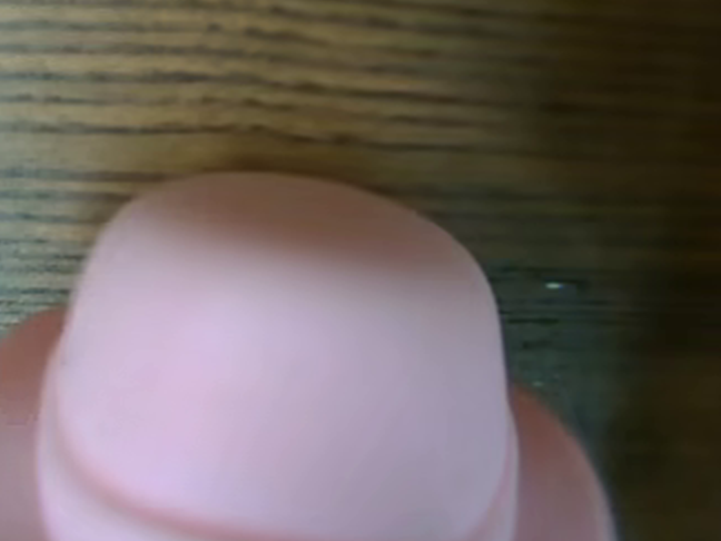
In gripper coordinates, how is the pink toy near column 236, row 433 offset from the fingertips?
1) left: 0.2 centimetres, down: 3.0 centimetres, back: 2.7 centimetres
2) left: 0.2 centimetres, up: 3.0 centimetres, back: 2.7 centimetres
2)
